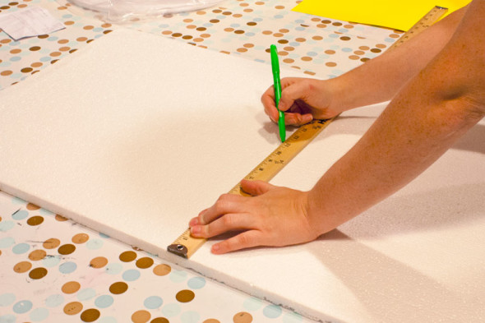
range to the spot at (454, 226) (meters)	1.22
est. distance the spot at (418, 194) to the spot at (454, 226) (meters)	0.08
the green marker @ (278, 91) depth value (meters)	1.41
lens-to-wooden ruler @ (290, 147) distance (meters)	1.38
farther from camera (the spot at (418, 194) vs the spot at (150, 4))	spot at (150, 4)
